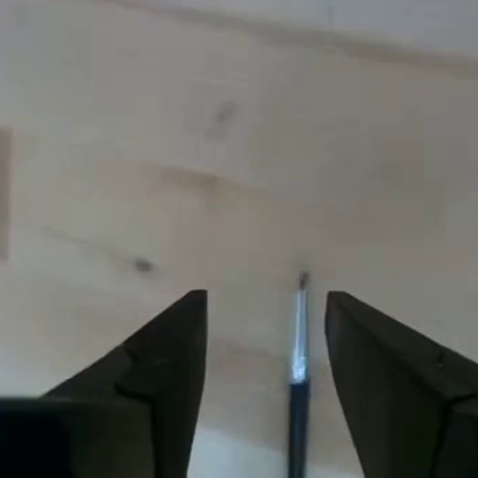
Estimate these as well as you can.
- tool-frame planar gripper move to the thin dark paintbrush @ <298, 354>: 0.01 m right / 0.03 m down
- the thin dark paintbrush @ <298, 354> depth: 0.14 m
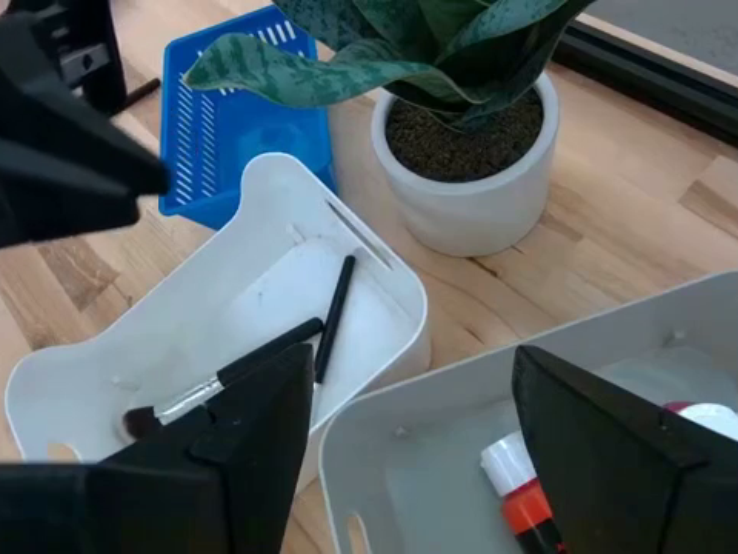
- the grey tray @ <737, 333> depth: 0.22 m
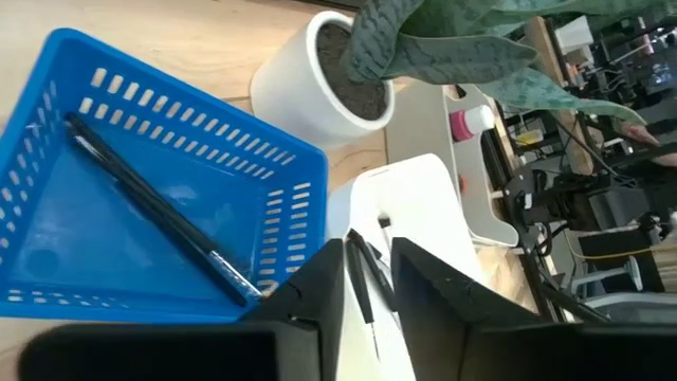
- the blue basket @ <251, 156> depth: 0.23 m
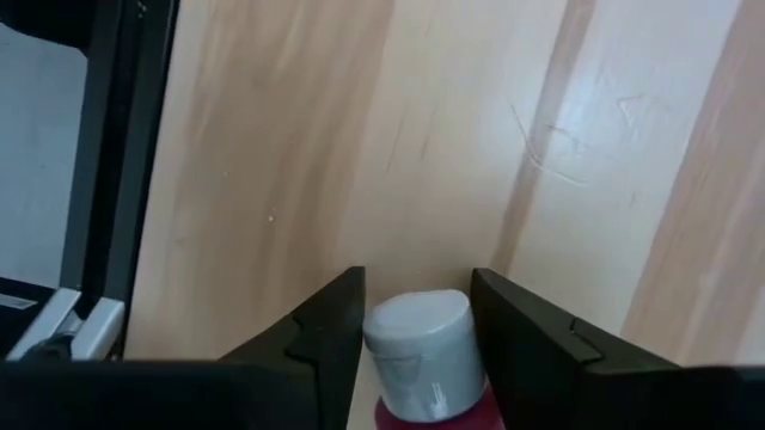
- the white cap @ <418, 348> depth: 0.08 m
